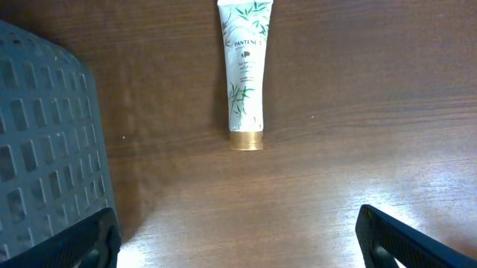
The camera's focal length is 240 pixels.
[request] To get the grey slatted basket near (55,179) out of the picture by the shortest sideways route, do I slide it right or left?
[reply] left
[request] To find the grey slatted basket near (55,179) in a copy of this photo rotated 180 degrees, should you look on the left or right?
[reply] right
